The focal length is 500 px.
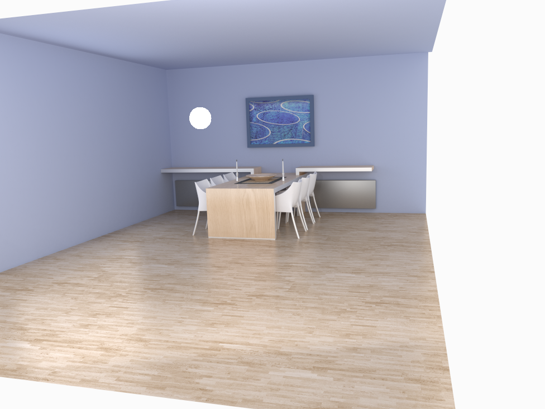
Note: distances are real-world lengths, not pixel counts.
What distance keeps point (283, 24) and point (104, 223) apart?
13.4 ft

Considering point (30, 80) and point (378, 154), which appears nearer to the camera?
point (30, 80)

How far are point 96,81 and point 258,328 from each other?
16.9ft

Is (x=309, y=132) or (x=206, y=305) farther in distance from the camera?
(x=309, y=132)

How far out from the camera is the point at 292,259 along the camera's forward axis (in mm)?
5834

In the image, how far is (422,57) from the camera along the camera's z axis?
8.18 m

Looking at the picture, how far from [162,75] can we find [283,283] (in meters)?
5.80

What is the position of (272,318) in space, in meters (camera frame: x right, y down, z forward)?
(0.00, 0.93, 4.05)

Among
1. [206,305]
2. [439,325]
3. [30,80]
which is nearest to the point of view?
[439,325]

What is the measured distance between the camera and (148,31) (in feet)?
19.0

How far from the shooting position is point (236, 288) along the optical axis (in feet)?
15.9

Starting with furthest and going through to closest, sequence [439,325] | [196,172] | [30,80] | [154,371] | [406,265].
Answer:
[196,172], [30,80], [406,265], [439,325], [154,371]

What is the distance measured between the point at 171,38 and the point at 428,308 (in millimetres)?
4461

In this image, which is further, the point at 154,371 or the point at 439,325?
the point at 439,325

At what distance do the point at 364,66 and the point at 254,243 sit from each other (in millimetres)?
3843

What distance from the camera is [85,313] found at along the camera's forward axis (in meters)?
4.29

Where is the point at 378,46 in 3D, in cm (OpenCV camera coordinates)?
(160, -237, 741)

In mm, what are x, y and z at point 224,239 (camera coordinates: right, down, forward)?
(-681, 500, 6988)

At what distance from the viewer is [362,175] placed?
8748mm

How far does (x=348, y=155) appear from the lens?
8753mm

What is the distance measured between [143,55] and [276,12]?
324cm

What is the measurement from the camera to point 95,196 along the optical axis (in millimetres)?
7377

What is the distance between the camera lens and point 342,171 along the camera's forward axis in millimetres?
8831
